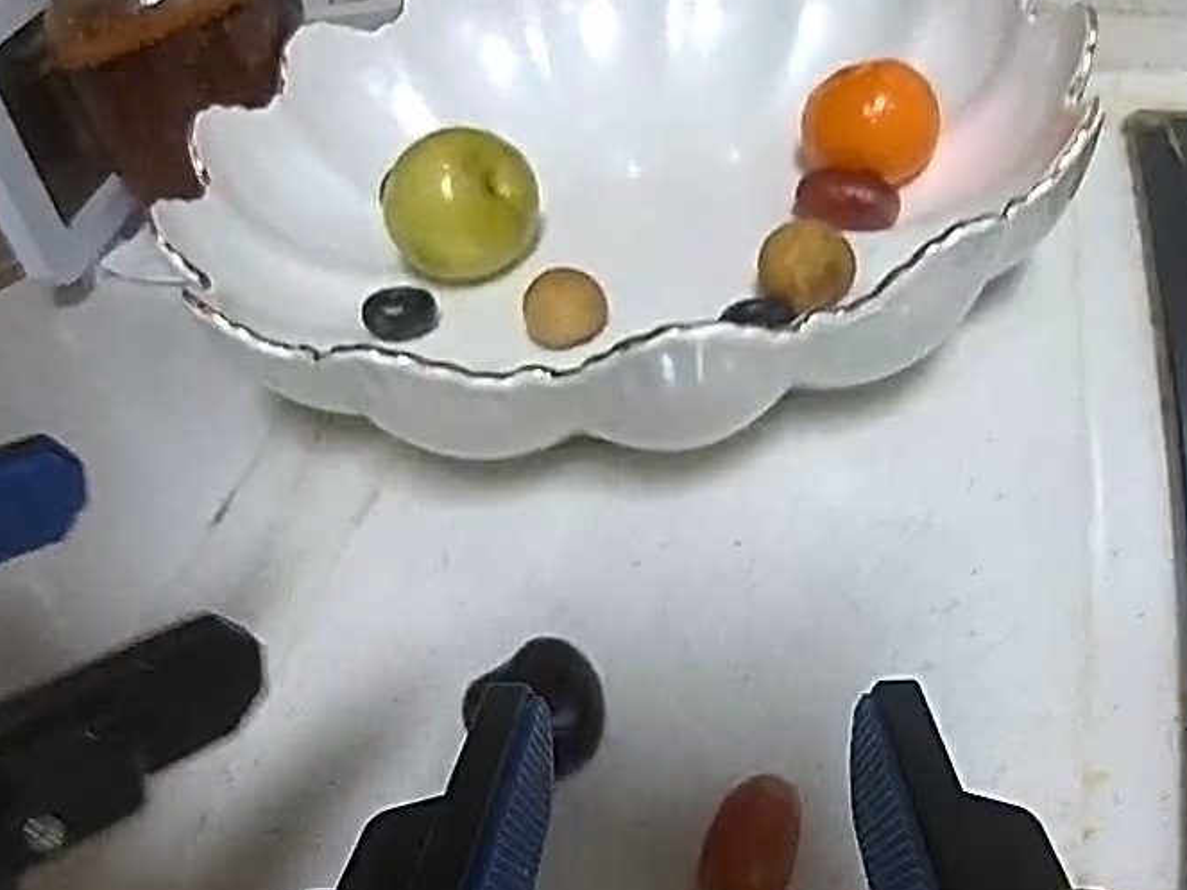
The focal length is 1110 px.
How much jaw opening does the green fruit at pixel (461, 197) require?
4.7 cm
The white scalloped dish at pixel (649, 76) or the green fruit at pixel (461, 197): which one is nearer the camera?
the green fruit
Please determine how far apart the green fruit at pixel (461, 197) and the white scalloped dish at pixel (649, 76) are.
13.0 cm
